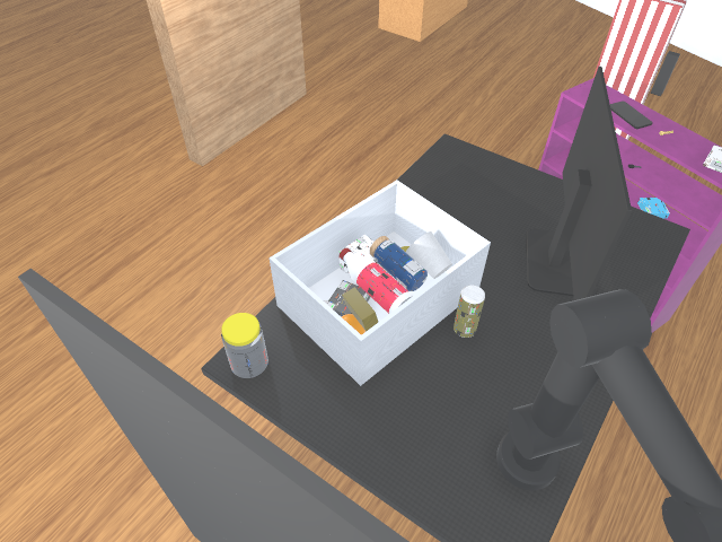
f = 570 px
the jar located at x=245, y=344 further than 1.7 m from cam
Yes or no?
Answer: no
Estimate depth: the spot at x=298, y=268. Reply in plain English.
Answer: The spot at x=298, y=268 sits about 1.33 m away.
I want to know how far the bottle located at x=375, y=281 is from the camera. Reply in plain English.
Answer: The depth is 1.23 m.
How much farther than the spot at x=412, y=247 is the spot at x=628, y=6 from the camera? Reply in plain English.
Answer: The spot at x=628, y=6 sits 0.69 m further back.
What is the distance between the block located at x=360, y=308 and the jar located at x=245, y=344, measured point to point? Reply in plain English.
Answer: My estimate is 0.25 m.
